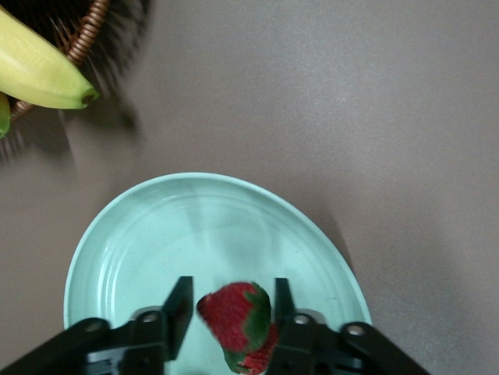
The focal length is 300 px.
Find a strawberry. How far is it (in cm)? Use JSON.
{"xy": [235, 312], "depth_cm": 14.3}
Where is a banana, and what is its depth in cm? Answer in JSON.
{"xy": [39, 76], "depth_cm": 15.4}
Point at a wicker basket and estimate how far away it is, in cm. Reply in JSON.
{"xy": [70, 25], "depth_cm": 21.2}
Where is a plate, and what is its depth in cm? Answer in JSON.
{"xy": [219, 230], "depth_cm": 19.1}
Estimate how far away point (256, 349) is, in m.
0.152
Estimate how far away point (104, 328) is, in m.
0.109
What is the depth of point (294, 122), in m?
0.181
